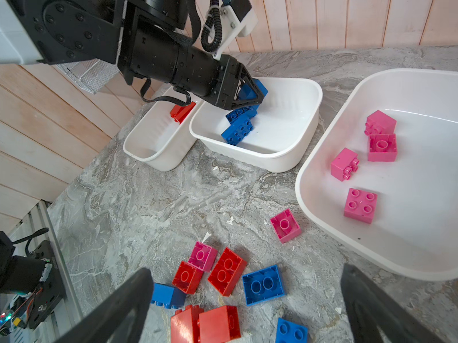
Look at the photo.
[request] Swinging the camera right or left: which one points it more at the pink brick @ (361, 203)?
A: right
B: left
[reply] A
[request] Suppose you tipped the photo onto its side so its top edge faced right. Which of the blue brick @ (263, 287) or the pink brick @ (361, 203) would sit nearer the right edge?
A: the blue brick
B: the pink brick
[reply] B
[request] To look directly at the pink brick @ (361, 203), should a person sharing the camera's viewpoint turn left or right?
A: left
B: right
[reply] B
